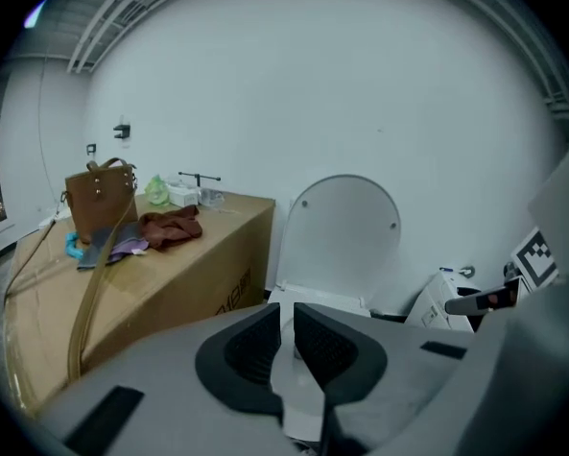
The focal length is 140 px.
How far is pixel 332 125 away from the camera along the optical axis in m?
0.505

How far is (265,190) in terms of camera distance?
0.655 meters

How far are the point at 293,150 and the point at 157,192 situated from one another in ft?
1.855

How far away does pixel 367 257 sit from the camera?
41.2cm

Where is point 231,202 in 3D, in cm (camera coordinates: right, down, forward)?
(-21.1, -10.4, 55.9)

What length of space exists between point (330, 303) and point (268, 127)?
28.90 inches

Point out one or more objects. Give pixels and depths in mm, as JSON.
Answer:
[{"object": "upright lid", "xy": [343, 232], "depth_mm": 411}]

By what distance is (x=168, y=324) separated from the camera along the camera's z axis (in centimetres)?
16.1

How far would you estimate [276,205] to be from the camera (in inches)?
26.33

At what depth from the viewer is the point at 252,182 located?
653 millimetres

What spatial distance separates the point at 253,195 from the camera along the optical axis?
0.672 meters

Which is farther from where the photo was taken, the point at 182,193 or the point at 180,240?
the point at 182,193

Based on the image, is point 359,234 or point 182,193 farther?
point 182,193

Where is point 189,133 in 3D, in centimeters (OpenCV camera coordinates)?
(-50.8, -50.5, 62.4)

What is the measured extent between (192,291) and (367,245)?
1.508 ft

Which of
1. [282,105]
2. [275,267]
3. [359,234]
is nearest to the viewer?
[359,234]

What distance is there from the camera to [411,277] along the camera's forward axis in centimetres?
64.8

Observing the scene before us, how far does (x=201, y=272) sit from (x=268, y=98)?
2.301ft
